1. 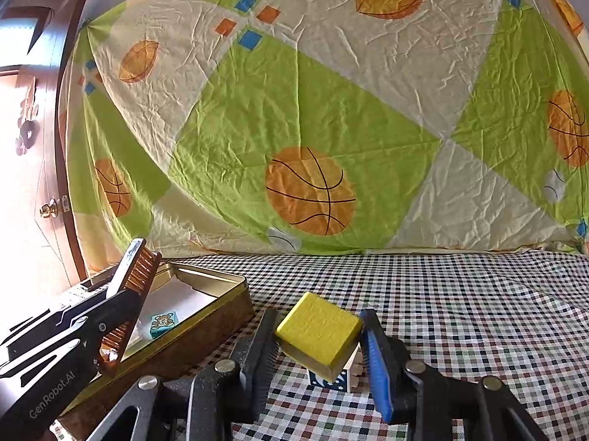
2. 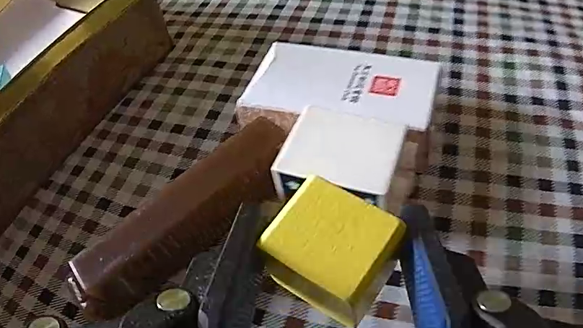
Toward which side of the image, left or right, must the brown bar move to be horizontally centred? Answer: right
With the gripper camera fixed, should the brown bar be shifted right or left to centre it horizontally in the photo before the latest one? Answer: right
